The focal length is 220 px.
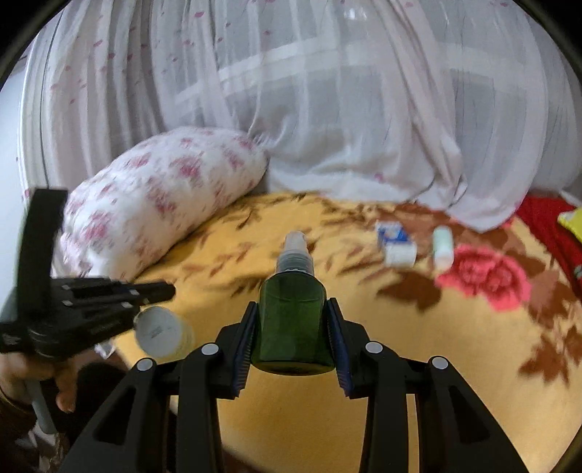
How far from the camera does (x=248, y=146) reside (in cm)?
67.6

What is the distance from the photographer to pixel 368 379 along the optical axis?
0.210 ft

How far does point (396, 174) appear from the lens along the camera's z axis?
508mm

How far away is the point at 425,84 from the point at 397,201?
0.323 metres

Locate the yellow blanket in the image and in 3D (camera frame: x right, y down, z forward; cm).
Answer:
[449, 330], at (19.2, 9.6, 21.5)

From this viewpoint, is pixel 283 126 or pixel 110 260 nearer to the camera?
pixel 110 260

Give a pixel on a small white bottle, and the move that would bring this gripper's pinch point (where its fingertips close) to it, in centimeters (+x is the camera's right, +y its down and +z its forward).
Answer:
(443, 247), offset (25.0, -4.5, 18.3)

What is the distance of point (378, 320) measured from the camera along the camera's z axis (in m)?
0.260

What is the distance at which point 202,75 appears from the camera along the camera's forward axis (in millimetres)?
585

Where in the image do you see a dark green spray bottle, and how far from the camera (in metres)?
(293, 327), 0.098 metres

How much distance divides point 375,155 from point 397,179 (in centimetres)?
8.5

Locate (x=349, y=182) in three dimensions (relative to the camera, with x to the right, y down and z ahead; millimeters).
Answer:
(160, -200, 604)

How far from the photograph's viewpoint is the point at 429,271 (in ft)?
1.036

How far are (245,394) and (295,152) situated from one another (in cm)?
66.0

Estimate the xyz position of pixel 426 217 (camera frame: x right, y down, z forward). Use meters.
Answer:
(0.319, -0.085, 0.465)

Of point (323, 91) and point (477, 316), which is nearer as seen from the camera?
point (477, 316)

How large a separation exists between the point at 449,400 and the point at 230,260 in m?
0.412

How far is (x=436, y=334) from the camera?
0.708 feet

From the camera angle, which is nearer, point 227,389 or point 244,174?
point 227,389

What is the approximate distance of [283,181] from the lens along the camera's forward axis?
0.725m
